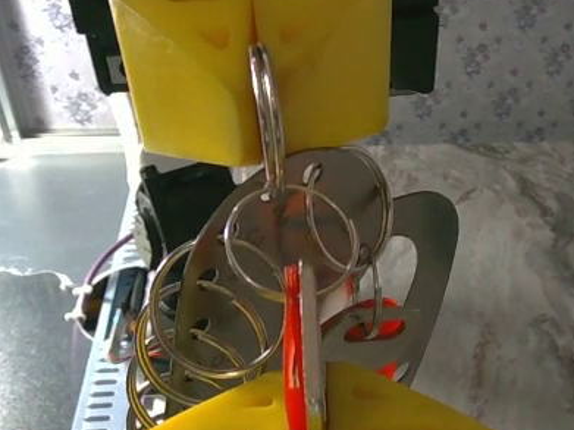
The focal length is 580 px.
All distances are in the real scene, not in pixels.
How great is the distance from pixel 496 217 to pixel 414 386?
0.254 meters

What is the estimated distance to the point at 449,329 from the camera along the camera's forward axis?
0.515 metres

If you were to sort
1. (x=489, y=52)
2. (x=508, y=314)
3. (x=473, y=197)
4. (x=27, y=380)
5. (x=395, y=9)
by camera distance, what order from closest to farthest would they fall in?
(x=395, y=9) → (x=27, y=380) → (x=508, y=314) → (x=473, y=197) → (x=489, y=52)

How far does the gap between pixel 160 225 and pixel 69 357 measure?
0.157 m

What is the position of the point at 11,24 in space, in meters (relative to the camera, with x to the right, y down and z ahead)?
(-0.329, -0.228, 0.677)

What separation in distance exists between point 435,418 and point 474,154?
27.87 inches

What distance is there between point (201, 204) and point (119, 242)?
175 mm

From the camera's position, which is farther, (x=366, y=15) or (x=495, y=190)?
(x=495, y=190)

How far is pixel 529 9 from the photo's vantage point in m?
0.705

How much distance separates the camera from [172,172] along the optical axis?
17.11 inches

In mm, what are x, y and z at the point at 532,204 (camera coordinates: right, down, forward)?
(284, -12, 655)

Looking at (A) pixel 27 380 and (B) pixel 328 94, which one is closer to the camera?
(B) pixel 328 94

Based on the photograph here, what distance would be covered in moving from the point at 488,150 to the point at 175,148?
0.704 m

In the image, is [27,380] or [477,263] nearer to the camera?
[27,380]

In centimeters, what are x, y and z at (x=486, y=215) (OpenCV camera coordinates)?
(22.5, 0.0, 64.0)

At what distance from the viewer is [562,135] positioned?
32.75 inches

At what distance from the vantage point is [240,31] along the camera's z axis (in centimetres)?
9.1

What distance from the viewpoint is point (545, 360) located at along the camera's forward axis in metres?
0.489

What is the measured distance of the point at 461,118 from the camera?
0.800 metres

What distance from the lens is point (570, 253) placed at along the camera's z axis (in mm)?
593

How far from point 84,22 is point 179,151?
0.075 metres

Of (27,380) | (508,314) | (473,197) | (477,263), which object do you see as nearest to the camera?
(27,380)

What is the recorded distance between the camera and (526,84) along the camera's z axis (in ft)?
2.538
